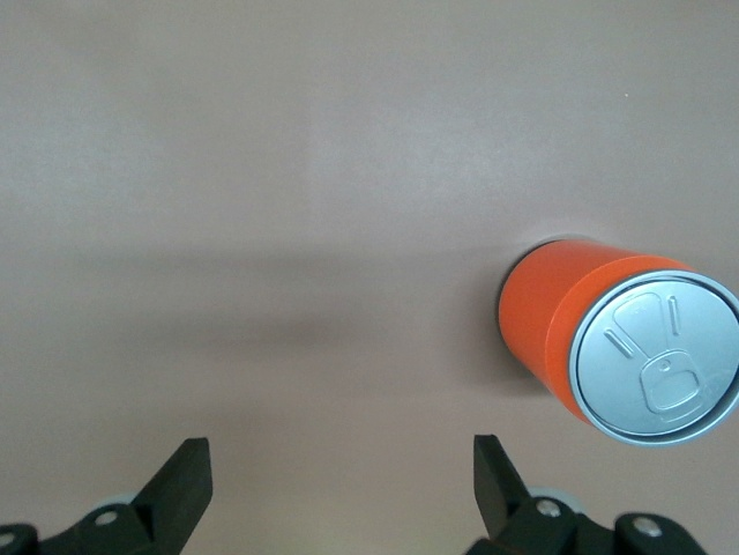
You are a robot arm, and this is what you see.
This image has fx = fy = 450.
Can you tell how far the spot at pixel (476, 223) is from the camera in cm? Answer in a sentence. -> The z-distance from the camera to the spot at pixel (476, 223) is 57.0 cm.
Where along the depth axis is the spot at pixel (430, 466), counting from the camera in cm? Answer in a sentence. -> The range from the camera to the spot at pixel (430, 466) is 63.2 cm.
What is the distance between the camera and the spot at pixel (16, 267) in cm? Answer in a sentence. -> From where the picture was taken, the spot at pixel (16, 267) is about 58.3 cm away.
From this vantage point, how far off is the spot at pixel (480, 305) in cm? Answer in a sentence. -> The spot at pixel (480, 305) is at a depth of 58.9 cm.
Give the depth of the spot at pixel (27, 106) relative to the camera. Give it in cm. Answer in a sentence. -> Seen from the camera, the spot at pixel (27, 106) lies at a depth of 54.7 cm.
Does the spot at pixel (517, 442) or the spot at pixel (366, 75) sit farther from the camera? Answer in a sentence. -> Given the spot at pixel (517, 442) and the spot at pixel (366, 75), the farther one from the lens is the spot at pixel (517, 442).
